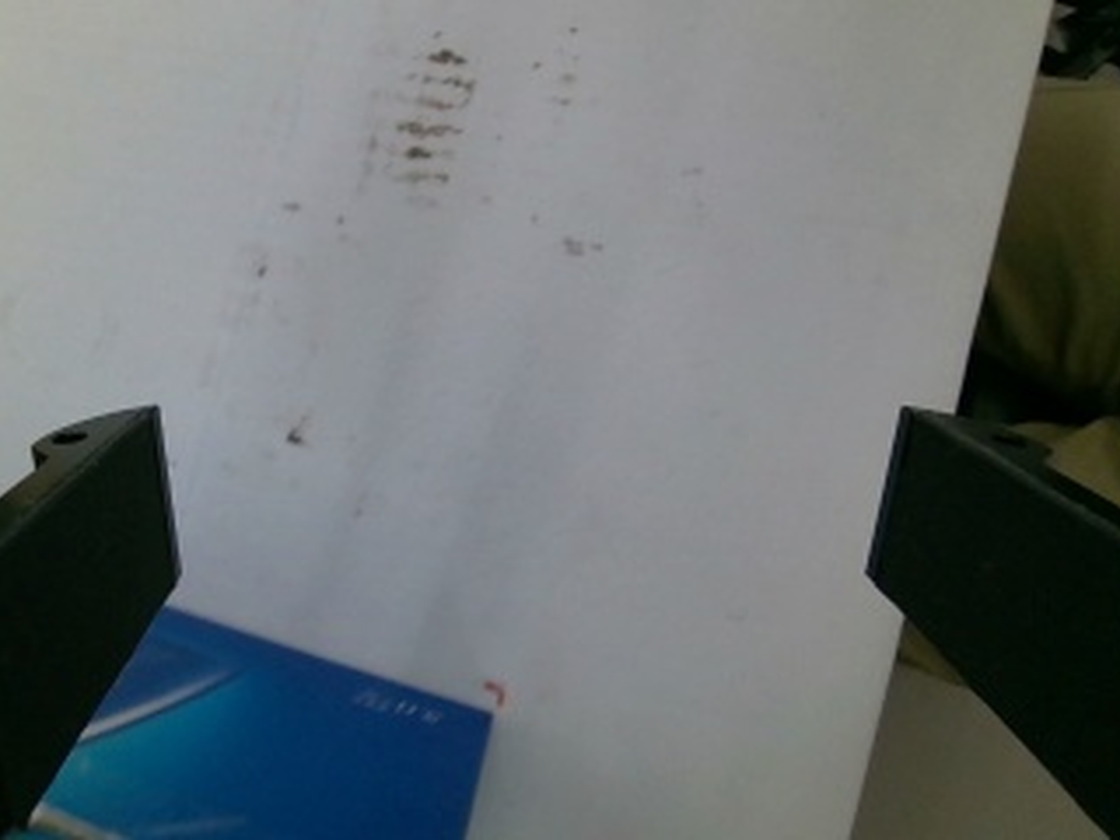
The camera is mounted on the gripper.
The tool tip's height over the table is 8.1 inches.
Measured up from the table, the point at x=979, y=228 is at 0.0 inches.
